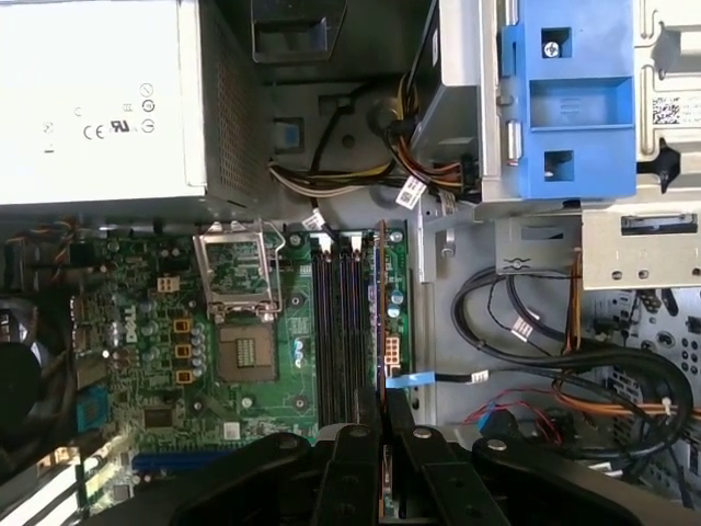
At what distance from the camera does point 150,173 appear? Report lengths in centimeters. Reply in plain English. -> Point 150,173 has a depth from the camera of 16.7 centimeters.
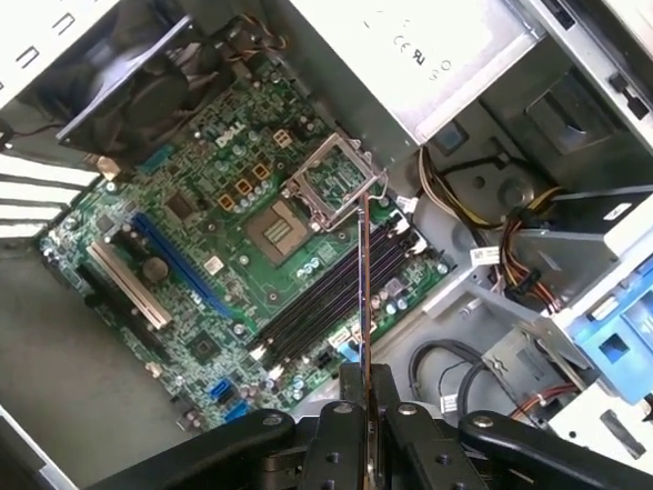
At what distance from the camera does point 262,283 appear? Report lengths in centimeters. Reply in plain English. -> Point 262,283 has a depth from the camera of 35.9 centimeters.
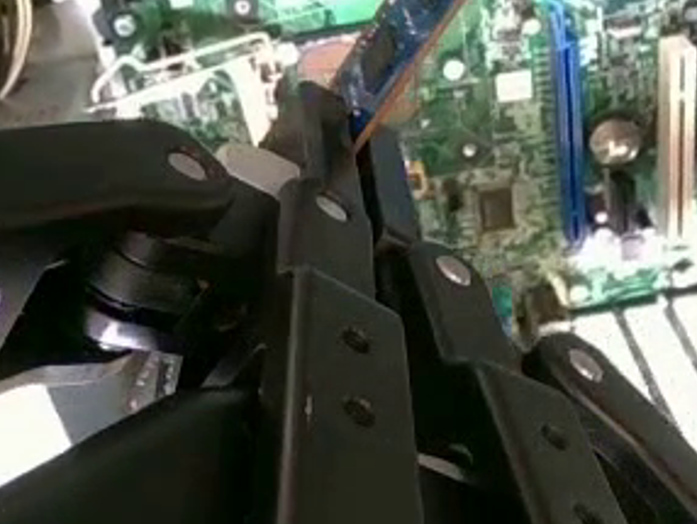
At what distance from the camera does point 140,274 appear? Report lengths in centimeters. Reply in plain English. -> Point 140,274 has a depth from the camera of 10.8 centimeters.
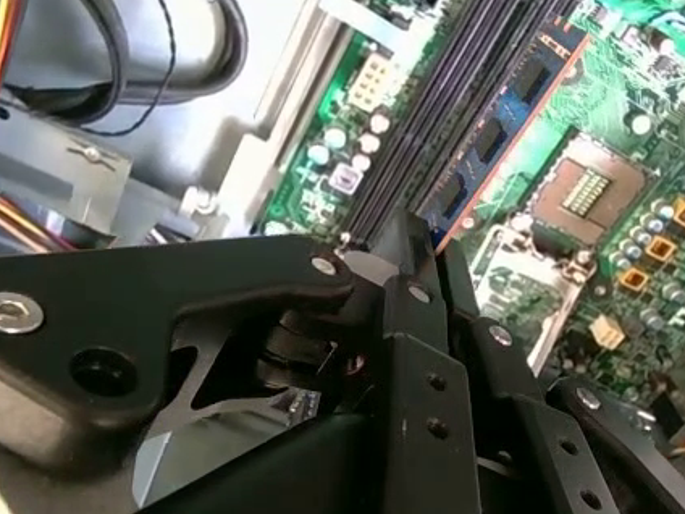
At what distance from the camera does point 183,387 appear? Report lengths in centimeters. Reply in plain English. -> Point 183,387 has a depth from the camera of 9.4 centimeters.
